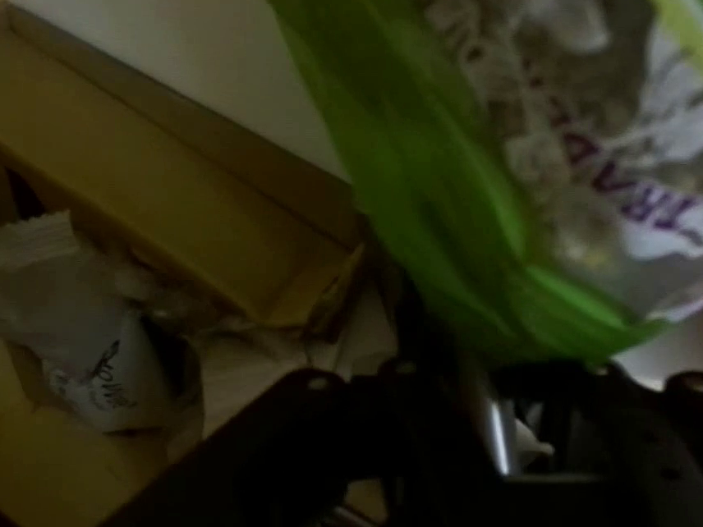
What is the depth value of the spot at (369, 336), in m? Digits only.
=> 0.175
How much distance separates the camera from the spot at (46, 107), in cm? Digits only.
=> 18.1
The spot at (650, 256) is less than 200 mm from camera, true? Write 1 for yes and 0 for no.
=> 1
